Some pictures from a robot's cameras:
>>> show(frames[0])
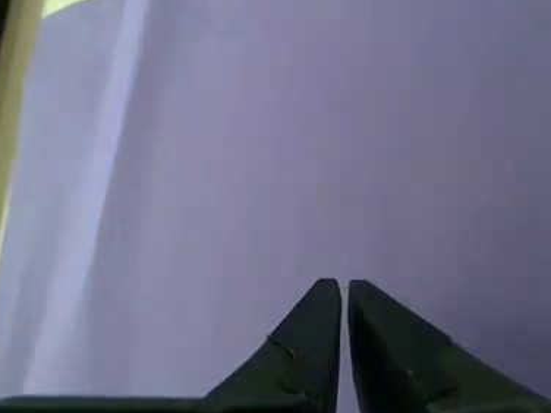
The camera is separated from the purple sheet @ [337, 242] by 0.15m.
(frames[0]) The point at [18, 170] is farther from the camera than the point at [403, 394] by 0.17m.
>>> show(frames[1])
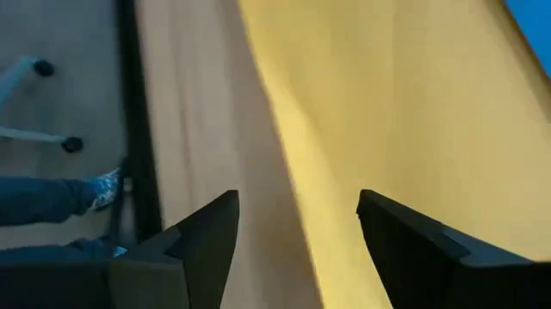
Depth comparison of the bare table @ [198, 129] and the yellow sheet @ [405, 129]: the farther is the bare table.
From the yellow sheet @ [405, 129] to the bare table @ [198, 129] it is 0.12m.
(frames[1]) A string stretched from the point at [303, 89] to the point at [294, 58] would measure 0.02m.
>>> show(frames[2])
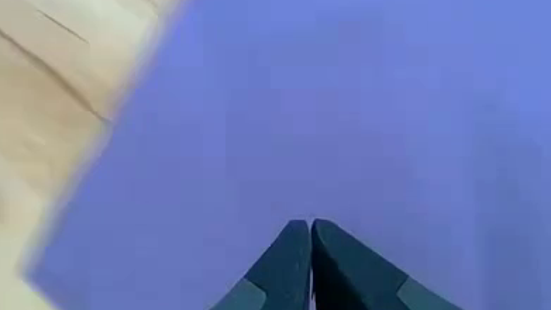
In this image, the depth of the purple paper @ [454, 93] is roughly 0.16m.
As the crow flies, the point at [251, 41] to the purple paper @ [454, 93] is 0.08m.
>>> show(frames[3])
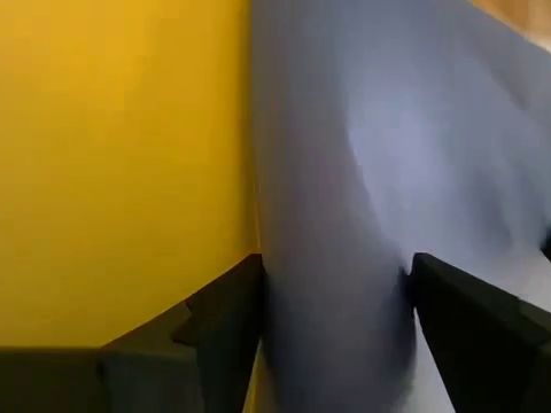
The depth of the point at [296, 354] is 0.10m.
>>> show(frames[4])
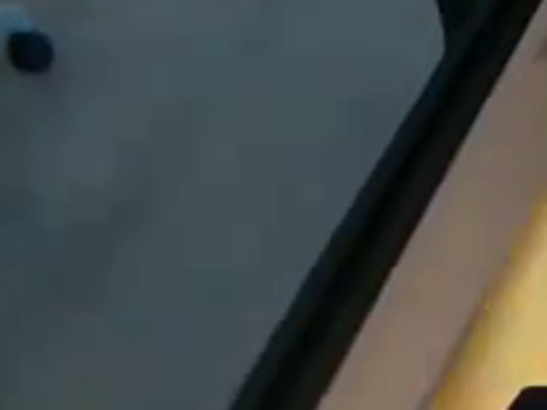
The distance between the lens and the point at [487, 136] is 0.25m.
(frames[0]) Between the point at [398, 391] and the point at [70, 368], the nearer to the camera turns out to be the point at [398, 391].
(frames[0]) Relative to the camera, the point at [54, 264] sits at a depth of 0.21m.
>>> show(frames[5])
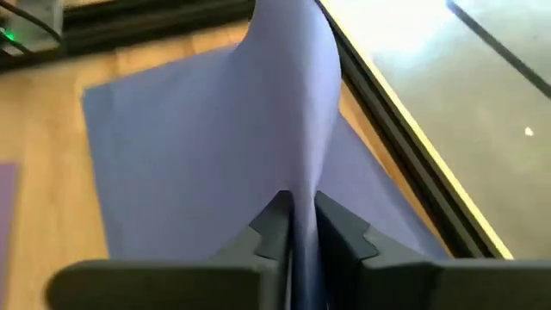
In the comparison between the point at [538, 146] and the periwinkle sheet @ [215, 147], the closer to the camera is the periwinkle sheet @ [215, 147].
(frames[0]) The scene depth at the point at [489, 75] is 0.14m.
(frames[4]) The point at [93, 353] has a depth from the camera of 1.09m.
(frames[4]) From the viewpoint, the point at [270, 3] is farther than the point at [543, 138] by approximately 1.17m.
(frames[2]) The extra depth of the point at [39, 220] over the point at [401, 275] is 0.13m.
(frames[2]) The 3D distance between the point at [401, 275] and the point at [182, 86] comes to 0.14m.
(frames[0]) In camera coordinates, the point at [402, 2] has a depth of 0.16m.
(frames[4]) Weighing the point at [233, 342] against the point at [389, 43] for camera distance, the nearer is the point at [233, 342].
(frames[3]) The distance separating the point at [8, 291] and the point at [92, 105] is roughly 0.05m.
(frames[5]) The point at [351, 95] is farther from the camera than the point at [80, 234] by 0.07m.
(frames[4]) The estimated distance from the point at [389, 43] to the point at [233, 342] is 0.53m.
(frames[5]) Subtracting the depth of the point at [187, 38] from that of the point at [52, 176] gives -0.09m.
